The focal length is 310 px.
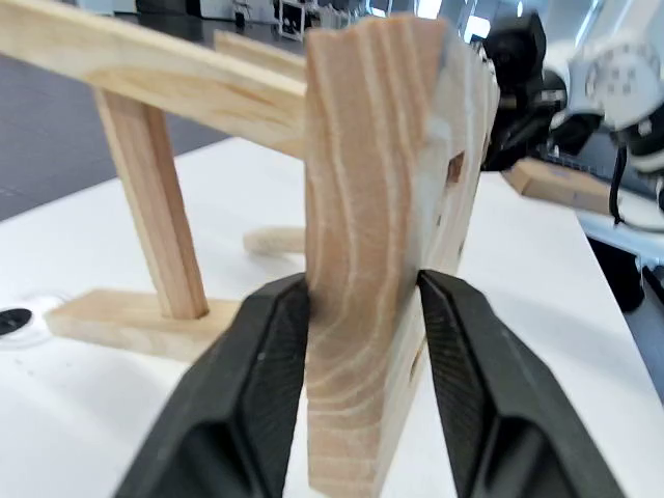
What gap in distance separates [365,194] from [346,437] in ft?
0.279

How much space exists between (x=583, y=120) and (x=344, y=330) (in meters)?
0.318

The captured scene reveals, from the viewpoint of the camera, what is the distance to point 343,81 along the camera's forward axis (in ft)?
0.241

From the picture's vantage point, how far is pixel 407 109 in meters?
0.074

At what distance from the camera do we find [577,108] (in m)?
0.279

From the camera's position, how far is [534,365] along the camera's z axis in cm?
6.0

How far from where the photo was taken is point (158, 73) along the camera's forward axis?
0.347 ft

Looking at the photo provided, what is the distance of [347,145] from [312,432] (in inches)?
3.88

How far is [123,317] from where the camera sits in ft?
0.624

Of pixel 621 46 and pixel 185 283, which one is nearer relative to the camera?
pixel 185 283

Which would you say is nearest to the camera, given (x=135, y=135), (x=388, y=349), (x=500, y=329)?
(x=500, y=329)

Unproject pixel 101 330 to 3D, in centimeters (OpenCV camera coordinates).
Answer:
(-15.0, 3.9, 18.8)

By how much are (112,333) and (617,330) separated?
1.609ft

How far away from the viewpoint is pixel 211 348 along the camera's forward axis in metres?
0.064

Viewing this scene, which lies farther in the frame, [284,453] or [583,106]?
[583,106]

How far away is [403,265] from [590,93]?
310 mm

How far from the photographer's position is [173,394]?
2.27 inches

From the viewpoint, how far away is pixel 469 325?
6.6cm

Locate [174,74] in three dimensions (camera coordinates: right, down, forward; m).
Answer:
(-0.059, -0.063, 0.104)

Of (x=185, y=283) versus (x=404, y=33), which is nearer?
(x=404, y=33)

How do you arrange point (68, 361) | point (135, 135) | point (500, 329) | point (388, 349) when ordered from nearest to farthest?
point (500, 329) → point (388, 349) → point (135, 135) → point (68, 361)

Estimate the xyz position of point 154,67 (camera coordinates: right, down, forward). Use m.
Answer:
(-0.066, -0.066, 0.105)

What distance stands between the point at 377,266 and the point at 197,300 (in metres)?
0.143
